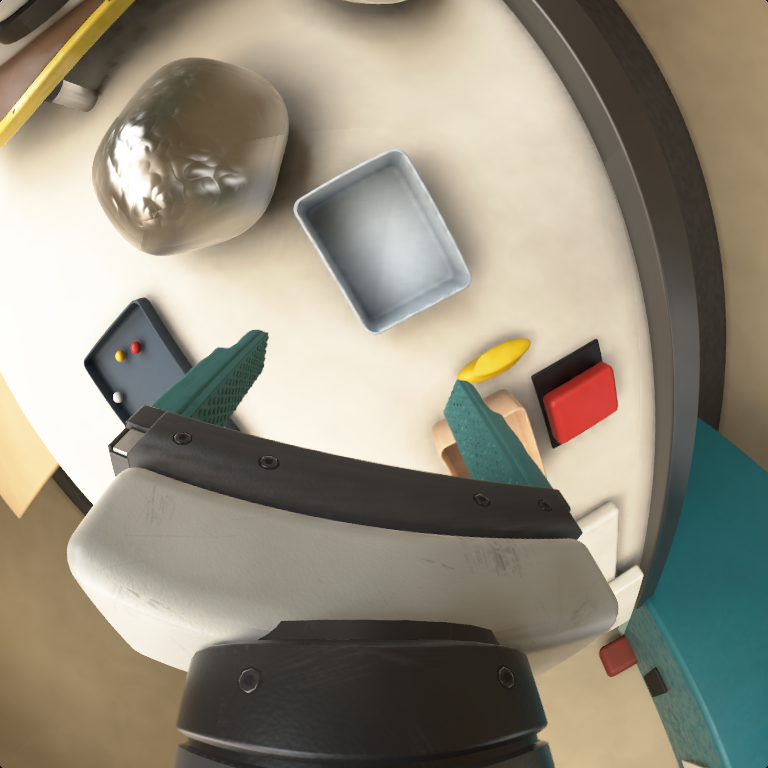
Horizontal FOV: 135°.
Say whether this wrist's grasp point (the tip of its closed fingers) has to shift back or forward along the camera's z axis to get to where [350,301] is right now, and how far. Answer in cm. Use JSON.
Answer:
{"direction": "forward", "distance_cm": 7.0}

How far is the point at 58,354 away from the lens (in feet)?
0.98

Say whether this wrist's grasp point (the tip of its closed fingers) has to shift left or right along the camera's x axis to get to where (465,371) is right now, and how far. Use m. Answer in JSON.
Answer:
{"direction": "right", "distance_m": 0.097}

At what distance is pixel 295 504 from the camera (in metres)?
0.06

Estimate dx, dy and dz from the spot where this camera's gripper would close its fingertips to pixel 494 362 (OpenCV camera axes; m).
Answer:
(0.124, -0.016, 0.127)

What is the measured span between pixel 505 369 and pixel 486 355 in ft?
0.09

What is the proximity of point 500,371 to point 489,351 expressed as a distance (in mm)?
24

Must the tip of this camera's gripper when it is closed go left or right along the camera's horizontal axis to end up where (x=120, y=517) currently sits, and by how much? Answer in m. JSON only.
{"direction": "left", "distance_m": 0.030}

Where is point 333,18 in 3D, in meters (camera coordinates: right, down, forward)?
(-0.051, -0.369, 0.175)

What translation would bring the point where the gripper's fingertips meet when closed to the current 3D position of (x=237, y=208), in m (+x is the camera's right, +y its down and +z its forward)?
(-0.092, -0.121, 0.010)

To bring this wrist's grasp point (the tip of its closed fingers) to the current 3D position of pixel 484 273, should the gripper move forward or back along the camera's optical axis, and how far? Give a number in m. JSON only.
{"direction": "forward", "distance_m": 0.113}

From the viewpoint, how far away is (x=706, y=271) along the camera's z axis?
102.7cm

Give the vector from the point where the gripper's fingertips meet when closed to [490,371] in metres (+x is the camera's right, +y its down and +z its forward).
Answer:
(0.120, -0.007, 0.128)

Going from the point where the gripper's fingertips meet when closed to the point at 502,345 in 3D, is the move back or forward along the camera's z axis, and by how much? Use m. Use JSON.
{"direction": "forward", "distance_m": 0.128}

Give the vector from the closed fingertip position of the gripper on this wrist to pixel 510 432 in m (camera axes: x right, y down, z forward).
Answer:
(0.071, 0.028, -0.045)

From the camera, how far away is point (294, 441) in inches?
14.35

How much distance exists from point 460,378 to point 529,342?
0.08 meters

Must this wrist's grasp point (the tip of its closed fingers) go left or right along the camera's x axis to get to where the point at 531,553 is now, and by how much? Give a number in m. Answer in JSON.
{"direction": "right", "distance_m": 0.045}

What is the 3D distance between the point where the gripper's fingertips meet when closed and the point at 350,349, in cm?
14.3

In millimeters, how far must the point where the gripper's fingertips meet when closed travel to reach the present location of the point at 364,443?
199
